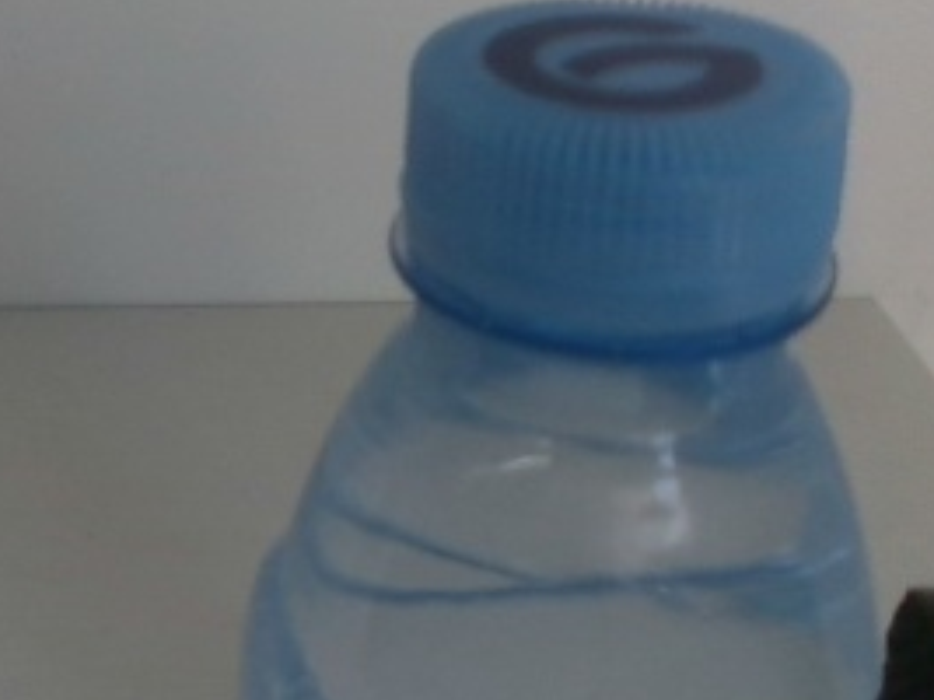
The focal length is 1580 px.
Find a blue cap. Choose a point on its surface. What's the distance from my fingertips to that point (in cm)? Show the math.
Where the fingertips would meet: pixel (397, 690), depth ≈ 11.9 cm
Blue cap: pixel (627, 127), depth ≈ 36.8 cm
Ahead = object depth − fingertip depth = 36.8 − 11.9 = 24.9 cm
Right of the fingertips ≈ 6.7 cm
Down from the fingertips ≈ -6.4 cm
Total distance = √(ahead² + right² + down²) = √(24.9² + 6.7² + (-6.4)²) = 26.6 cm
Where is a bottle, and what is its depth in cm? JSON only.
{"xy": [564, 642], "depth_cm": 29.7}
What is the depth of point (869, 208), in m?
0.39
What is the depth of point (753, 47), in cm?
36.4
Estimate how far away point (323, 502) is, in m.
0.33
